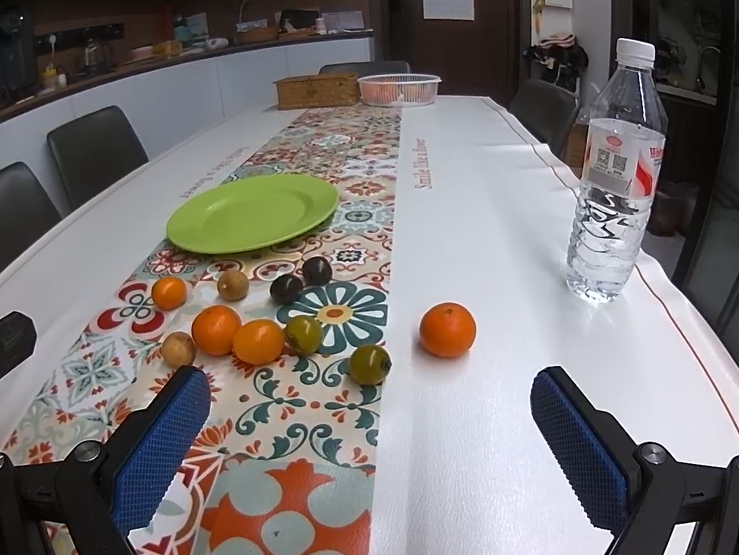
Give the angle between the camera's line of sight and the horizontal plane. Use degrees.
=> 35°
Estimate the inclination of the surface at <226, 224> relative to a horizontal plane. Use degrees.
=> 2°
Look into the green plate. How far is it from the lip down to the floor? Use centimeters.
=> 1.5 cm
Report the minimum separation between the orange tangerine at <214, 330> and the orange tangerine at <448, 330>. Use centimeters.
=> 13.3 cm
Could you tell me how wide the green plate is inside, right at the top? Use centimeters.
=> 19.1 cm
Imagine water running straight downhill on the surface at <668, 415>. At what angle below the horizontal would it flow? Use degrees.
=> 0°
